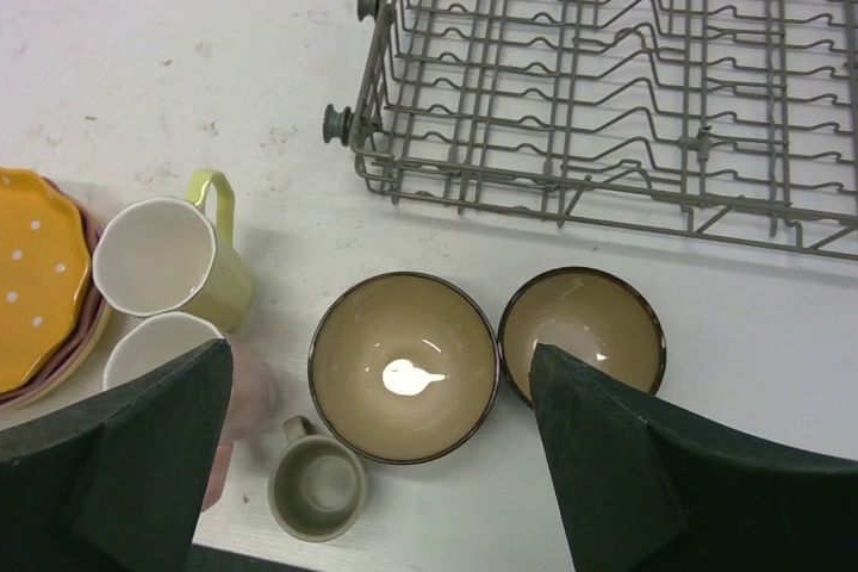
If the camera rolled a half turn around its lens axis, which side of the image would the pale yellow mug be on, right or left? right
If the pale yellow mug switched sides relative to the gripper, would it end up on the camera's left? no
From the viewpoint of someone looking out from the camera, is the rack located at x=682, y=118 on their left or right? right
